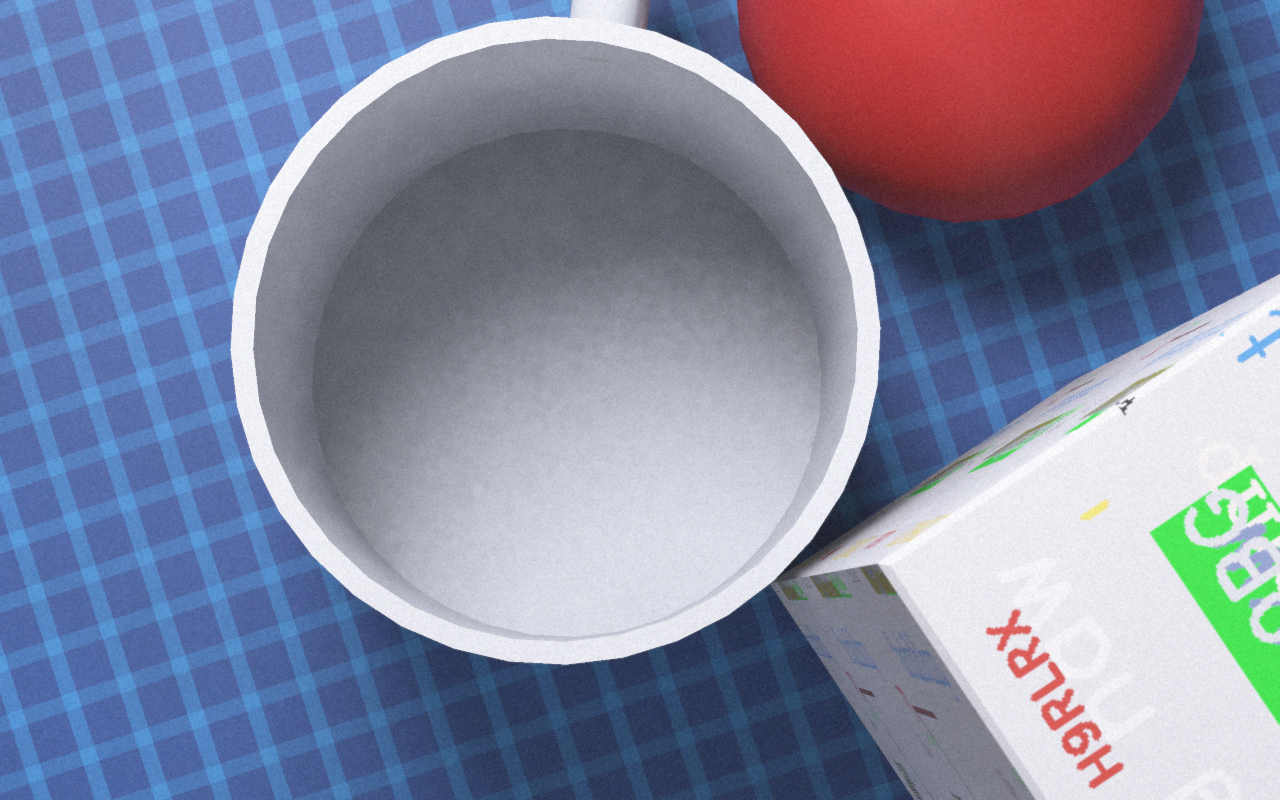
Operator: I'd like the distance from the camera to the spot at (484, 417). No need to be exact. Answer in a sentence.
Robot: It's about 59 cm away.
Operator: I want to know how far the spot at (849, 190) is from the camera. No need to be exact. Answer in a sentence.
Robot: The camera is 60 cm from the spot at (849, 190).
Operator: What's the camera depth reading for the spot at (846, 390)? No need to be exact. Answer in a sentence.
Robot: Its depth is about 52 cm.
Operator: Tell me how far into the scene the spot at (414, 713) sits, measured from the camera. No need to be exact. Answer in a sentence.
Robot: It's about 59 cm away.
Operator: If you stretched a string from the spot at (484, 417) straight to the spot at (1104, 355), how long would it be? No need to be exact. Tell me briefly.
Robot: Roughly 10 cm.
